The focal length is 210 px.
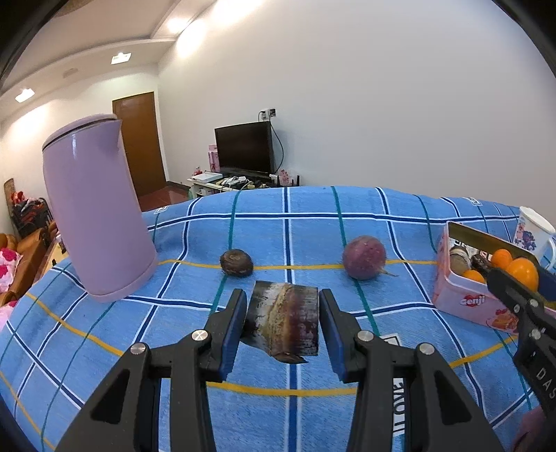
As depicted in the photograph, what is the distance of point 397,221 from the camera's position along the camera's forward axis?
0.29 metres

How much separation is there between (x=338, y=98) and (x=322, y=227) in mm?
1325

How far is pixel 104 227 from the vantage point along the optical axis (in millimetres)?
188

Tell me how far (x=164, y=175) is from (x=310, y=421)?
4.73 metres

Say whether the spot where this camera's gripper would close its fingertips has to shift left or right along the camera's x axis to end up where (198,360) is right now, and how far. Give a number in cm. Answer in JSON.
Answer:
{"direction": "left", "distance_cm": 2.8}

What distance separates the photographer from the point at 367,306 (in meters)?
0.20

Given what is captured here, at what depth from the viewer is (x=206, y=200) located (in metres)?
0.34

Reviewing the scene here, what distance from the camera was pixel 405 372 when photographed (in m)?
0.06

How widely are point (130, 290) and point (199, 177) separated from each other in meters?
2.23

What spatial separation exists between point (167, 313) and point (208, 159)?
274.0 centimetres

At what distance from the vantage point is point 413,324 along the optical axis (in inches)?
6.55

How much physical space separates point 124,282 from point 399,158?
1.39m

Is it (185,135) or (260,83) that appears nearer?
(260,83)

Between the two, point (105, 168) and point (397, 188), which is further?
point (397, 188)

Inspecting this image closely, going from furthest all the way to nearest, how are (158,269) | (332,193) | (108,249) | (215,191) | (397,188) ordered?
(215,191) → (397,188) → (332,193) → (158,269) → (108,249)

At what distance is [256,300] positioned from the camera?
0.10m

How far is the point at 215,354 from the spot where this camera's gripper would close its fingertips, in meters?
0.07

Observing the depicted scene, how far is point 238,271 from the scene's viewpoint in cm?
24.5

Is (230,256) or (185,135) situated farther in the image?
(185,135)

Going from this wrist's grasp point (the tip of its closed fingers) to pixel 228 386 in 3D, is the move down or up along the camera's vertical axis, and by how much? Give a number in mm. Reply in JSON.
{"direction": "down", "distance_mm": 78}

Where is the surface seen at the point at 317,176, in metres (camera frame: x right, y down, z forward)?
(0.282, -0.486, 1.574)

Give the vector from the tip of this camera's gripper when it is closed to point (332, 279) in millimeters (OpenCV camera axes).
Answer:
(62, 12, 112)

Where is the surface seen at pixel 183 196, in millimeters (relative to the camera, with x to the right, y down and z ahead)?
(-1629, -723, 3291)

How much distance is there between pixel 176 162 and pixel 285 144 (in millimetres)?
2653

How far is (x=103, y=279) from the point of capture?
0.655ft

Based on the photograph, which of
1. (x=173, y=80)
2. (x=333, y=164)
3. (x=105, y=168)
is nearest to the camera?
(x=105, y=168)

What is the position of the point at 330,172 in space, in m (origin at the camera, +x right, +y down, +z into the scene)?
(0.366, -0.491, 1.487)
